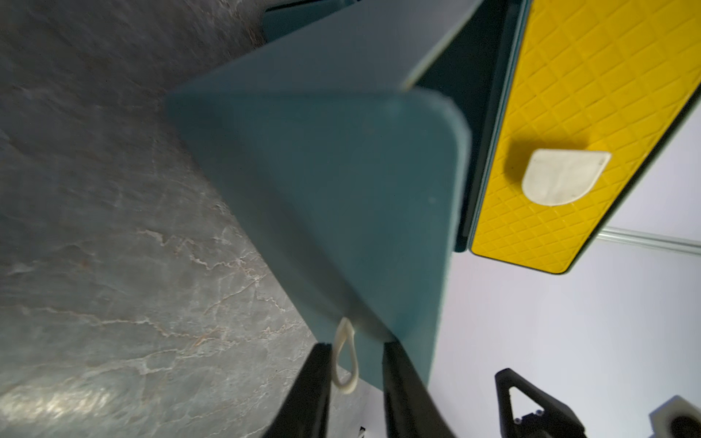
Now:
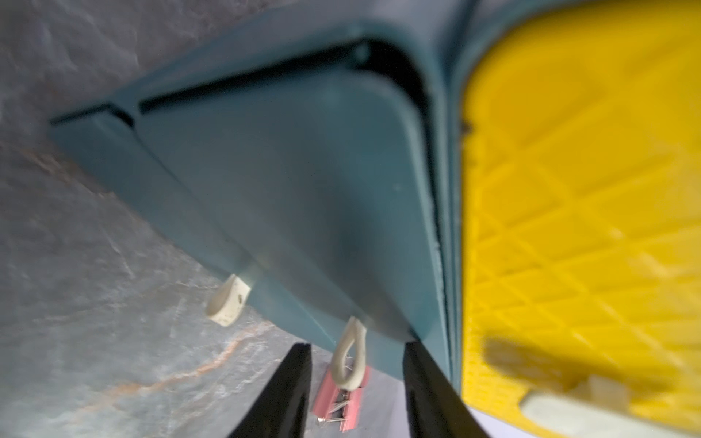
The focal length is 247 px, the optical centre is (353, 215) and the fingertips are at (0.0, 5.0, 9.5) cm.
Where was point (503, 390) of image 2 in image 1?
[511, 193]
